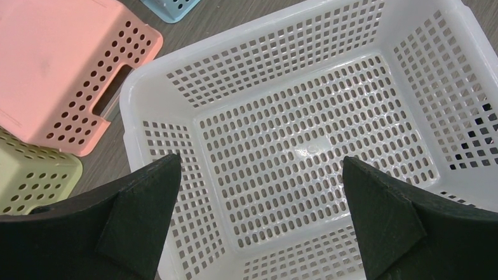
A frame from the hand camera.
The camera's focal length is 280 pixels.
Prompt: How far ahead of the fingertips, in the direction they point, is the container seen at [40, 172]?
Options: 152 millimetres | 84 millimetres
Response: 84 millimetres

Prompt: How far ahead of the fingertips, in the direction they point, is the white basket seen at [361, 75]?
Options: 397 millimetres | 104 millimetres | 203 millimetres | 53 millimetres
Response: 203 millimetres

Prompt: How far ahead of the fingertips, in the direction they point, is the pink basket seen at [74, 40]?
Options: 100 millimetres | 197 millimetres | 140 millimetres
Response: 197 millimetres

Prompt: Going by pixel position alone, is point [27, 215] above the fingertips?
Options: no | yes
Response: no

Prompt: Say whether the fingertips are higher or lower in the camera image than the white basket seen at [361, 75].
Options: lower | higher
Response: lower

